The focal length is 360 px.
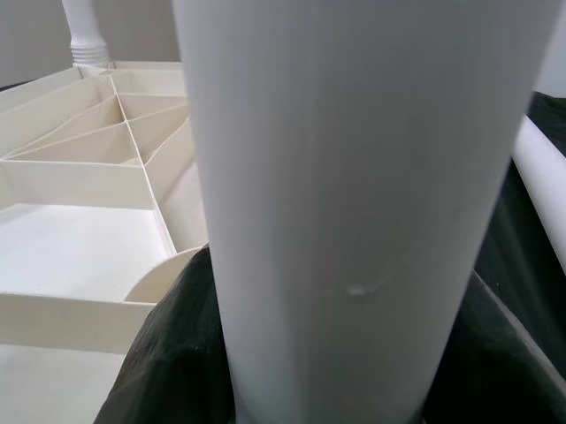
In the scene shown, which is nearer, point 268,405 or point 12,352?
point 268,405

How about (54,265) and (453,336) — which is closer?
(453,336)

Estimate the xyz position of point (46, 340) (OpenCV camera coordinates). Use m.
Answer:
(-0.091, 0.052, 0.137)

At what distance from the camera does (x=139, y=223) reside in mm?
228

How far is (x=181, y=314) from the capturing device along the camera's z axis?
0.061 metres

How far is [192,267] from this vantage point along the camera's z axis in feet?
0.231

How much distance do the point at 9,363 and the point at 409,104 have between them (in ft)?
0.547

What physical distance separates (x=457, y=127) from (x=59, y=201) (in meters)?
0.265

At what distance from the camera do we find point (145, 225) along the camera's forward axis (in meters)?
0.225

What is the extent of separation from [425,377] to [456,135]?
0.128 ft

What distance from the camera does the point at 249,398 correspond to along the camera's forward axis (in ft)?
0.198

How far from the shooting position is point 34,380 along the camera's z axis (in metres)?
0.129

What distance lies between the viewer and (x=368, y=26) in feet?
0.130

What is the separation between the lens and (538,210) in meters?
0.295

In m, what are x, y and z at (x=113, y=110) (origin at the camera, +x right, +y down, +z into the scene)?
(-0.178, -0.102, 0.375)

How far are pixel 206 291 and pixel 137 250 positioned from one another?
0.509ft

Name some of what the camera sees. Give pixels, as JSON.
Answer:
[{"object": "leg", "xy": [353, 202]}]

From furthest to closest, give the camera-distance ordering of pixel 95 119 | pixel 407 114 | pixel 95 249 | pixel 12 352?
pixel 95 119 > pixel 95 249 > pixel 12 352 > pixel 407 114
